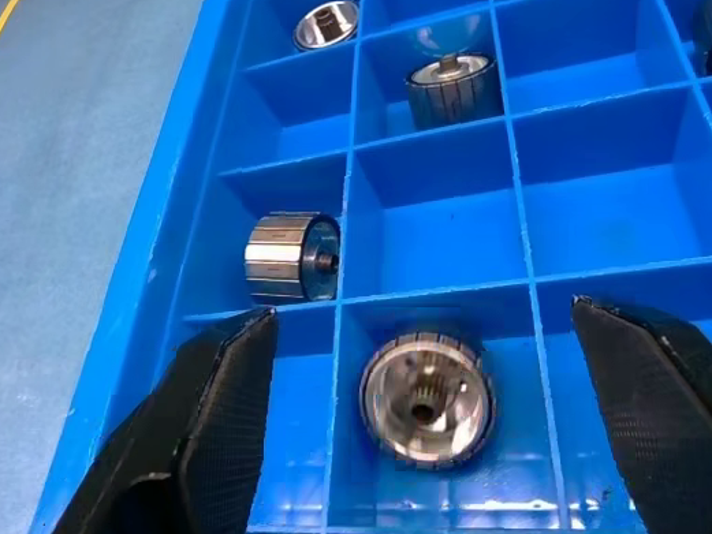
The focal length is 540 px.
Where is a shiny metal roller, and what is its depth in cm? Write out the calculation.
Position in the image: (425, 395)
Edge pixels: (427, 331), (427, 467)
Size in pixels = 467 − 331 = 136 px
Actual size ≈ 3.5 cm
Distance from the camera = focal length × actual size ÷ size in pixels = 540 × 3.5 ÷ 136 = 13.9 cm
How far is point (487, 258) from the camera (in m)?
0.179
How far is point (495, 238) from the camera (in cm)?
18.1
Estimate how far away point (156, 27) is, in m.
0.338
